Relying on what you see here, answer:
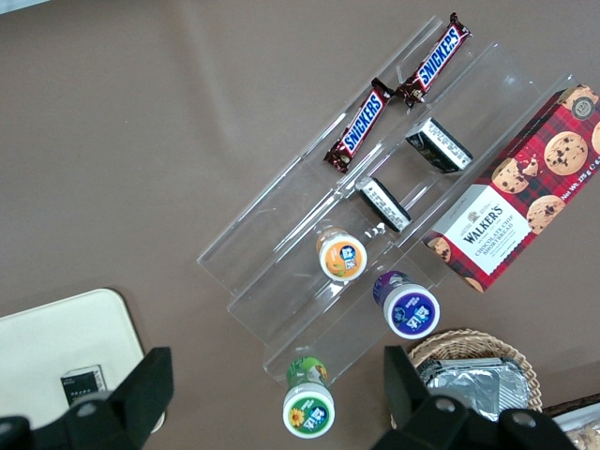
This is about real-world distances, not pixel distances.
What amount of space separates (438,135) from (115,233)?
47.2cm

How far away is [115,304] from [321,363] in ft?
1.075

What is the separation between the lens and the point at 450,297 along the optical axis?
1.931 ft

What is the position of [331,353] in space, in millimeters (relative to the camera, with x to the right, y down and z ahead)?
(38, 197, 557)

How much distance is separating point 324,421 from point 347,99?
0.428 m

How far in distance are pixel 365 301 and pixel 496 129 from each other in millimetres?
324

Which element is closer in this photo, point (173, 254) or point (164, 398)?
point (164, 398)

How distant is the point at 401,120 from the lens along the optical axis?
0.559 meters

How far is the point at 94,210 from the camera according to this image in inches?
21.91

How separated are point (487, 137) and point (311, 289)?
35.1 centimetres

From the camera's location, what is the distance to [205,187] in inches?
22.07

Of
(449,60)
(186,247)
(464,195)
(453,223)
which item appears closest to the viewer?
(453,223)

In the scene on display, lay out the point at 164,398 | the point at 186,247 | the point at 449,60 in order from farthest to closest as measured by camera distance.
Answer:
the point at 186,247 → the point at 449,60 → the point at 164,398

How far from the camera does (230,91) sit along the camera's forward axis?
0.550m

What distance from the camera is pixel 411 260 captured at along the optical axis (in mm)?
556

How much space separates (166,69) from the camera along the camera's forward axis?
1.785ft

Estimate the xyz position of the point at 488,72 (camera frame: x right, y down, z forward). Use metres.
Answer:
(0.270, -0.221, 0.552)

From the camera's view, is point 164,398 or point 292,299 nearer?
point 164,398

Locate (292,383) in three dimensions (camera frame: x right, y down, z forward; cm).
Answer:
(-1.4, 18.2, 41.9)

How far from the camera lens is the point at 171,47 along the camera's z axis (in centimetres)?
54.1

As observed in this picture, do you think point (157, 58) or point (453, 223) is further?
point (157, 58)

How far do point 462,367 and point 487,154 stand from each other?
30.8 centimetres

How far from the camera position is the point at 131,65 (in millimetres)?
540
